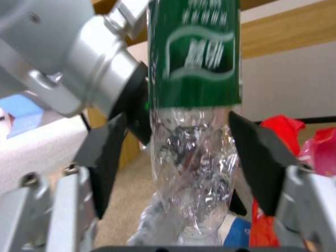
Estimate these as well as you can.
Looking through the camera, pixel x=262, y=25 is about 0.576 metres away.
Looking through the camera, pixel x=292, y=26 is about 0.547 metres away.
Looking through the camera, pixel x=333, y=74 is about 1.008 metres away.
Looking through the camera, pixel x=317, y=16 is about 0.523 metres away.
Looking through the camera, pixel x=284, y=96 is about 1.112 metres away.
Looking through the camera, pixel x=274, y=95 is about 1.131 metres away.
